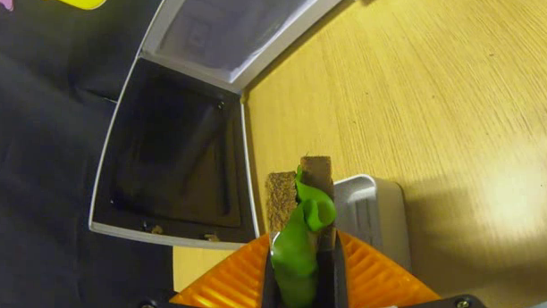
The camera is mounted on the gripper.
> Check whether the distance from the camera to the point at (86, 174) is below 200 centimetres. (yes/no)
yes
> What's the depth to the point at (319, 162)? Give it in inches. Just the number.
5.7
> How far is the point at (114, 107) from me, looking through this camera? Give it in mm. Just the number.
1081
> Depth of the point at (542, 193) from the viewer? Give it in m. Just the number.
0.143
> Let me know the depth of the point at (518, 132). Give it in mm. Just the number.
166
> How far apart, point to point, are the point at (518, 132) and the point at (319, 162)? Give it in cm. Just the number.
16.5
